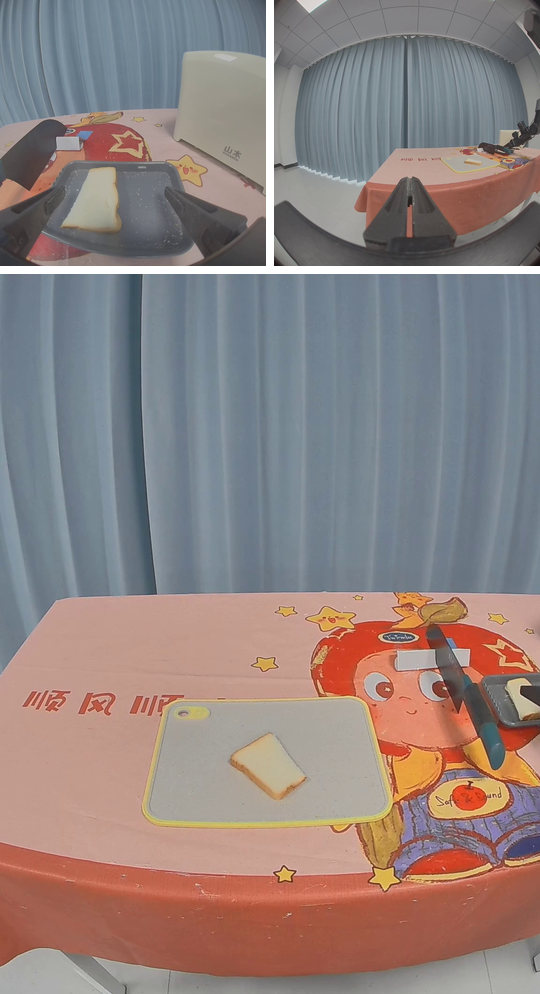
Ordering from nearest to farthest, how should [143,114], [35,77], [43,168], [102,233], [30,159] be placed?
[102,233] < [30,159] < [43,168] < [143,114] < [35,77]

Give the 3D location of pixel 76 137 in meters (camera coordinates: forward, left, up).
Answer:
(0.182, 0.105, -0.008)

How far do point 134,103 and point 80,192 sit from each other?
0.854 metres

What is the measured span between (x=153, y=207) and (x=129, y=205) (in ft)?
0.083

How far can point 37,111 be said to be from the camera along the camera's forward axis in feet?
2.780

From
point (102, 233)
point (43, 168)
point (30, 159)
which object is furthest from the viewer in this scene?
point (43, 168)

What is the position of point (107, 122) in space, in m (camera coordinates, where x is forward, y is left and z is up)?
(0.304, 0.074, 0.030)

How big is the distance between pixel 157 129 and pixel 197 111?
11.2 centimetres

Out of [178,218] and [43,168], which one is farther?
[43,168]

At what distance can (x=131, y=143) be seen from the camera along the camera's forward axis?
0.210 metres

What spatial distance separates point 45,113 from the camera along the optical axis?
0.870 meters

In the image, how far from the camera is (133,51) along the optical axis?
68.8cm

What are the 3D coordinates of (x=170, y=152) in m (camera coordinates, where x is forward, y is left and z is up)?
(0.183, -0.066, -0.033)

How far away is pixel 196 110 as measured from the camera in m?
0.161

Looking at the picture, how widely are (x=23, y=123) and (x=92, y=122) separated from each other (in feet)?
1.417

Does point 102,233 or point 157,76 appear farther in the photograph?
point 157,76

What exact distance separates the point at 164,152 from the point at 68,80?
0.950 meters

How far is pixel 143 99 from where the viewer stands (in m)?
0.870

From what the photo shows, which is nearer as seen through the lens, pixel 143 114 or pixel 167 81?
pixel 143 114

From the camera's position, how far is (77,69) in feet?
2.394

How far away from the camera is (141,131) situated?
0.253 metres

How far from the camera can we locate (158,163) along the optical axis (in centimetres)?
14.2

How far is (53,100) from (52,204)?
3.436 feet
